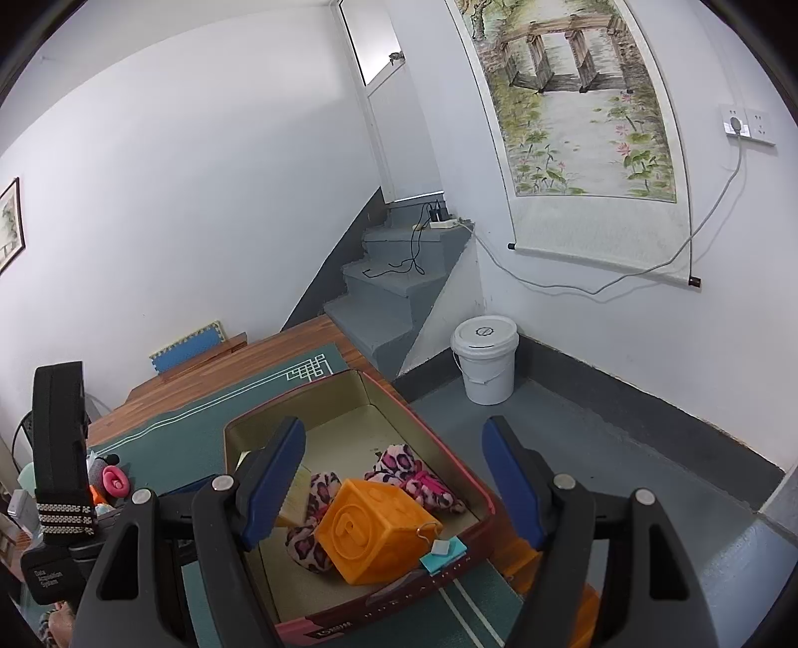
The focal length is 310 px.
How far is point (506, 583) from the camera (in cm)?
14.9
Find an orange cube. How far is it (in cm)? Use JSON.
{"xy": [374, 536], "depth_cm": 15.1}
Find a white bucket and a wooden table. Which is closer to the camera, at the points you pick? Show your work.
White bucket: pixel (485, 362), depth: about 128.3 cm
Wooden table: pixel (299, 344), depth: about 61.5 cm
Depths: 61.5 < 128.3
Closer: wooden table
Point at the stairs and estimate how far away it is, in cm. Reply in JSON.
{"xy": [399, 294], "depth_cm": 144.0}
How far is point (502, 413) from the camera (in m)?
1.32
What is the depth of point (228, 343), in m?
1.74
